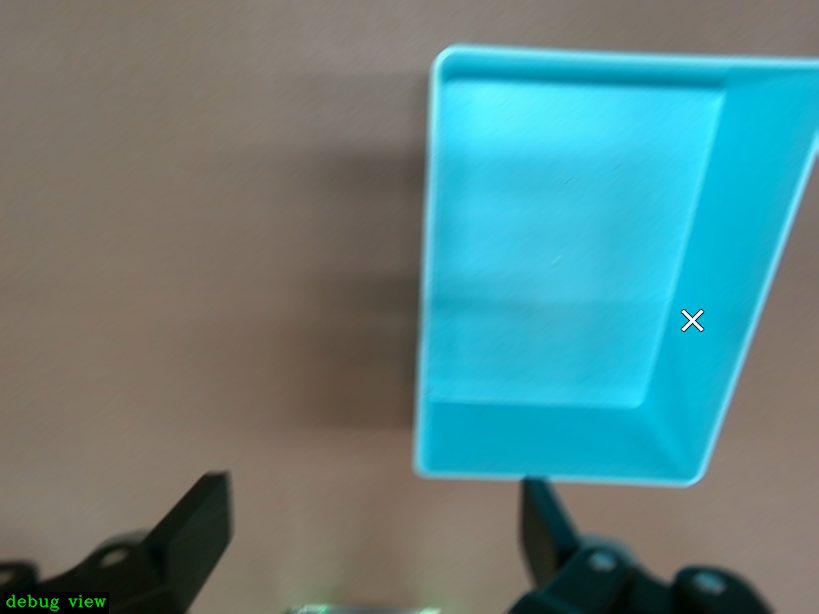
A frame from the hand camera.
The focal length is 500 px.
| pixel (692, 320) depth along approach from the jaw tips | 26 cm |
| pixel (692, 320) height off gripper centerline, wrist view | up: 2 cm |
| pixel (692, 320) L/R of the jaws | right |
